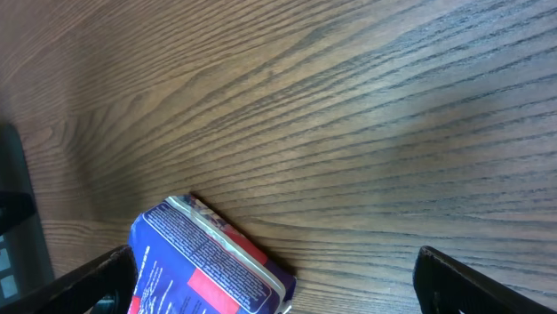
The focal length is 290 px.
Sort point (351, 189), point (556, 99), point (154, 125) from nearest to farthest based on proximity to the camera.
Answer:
point (556, 99) < point (351, 189) < point (154, 125)

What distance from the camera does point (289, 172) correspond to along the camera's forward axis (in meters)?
0.202

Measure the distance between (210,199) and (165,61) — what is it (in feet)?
0.404

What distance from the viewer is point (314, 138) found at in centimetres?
18.9

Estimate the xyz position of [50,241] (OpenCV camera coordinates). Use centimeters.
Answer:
(-33.3, 12.3, 41.1)

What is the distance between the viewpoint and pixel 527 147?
0.138 m

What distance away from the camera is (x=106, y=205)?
0.322 meters

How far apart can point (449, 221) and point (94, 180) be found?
0.348m

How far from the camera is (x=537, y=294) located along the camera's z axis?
0.478ft

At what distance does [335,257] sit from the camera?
0.642 ft

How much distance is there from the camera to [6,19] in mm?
367

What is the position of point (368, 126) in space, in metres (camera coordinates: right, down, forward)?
(0.053, -0.018, 0.172)

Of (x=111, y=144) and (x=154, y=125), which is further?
(x=111, y=144)

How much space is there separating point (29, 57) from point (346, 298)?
1.483 ft

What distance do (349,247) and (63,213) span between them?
38.2 cm

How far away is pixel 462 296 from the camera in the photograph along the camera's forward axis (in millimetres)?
73

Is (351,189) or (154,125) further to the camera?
(154,125)

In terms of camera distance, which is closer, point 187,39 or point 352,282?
point 352,282

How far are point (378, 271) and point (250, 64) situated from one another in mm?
162

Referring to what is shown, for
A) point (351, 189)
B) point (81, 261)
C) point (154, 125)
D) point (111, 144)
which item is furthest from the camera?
point (81, 261)

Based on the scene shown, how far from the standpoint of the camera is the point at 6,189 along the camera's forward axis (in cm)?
38.0

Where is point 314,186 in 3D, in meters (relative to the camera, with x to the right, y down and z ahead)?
(0.024, 0.020, 0.195)

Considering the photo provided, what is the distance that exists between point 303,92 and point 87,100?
0.255 meters
